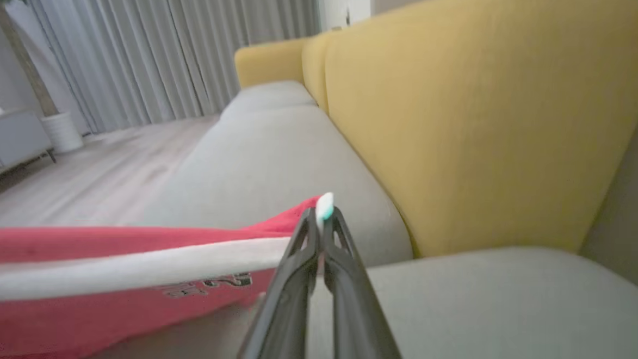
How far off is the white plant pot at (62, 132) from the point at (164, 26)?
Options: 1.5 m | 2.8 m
1.5 m
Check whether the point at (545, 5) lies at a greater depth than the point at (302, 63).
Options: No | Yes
No
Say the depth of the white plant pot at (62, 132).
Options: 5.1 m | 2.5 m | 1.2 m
2.5 m
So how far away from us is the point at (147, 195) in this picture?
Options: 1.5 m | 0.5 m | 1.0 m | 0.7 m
1.5 m
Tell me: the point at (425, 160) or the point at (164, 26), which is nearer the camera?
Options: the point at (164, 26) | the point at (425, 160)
the point at (425, 160)
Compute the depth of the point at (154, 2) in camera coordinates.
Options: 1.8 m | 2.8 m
2.8 m
